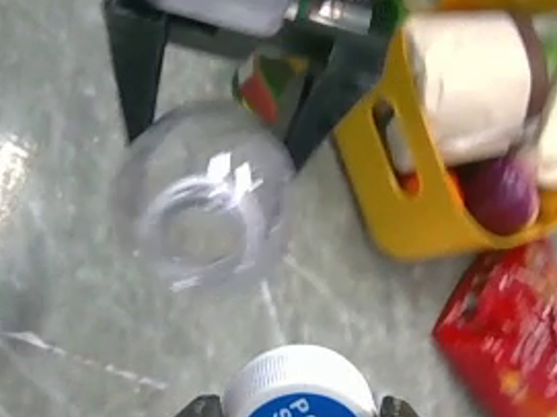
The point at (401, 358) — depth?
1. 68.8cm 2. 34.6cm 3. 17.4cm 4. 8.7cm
1
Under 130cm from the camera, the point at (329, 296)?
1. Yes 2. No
1
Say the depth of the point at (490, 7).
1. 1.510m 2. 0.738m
2
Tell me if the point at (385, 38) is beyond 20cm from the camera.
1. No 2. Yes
2
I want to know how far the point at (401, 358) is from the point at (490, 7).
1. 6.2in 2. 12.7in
2
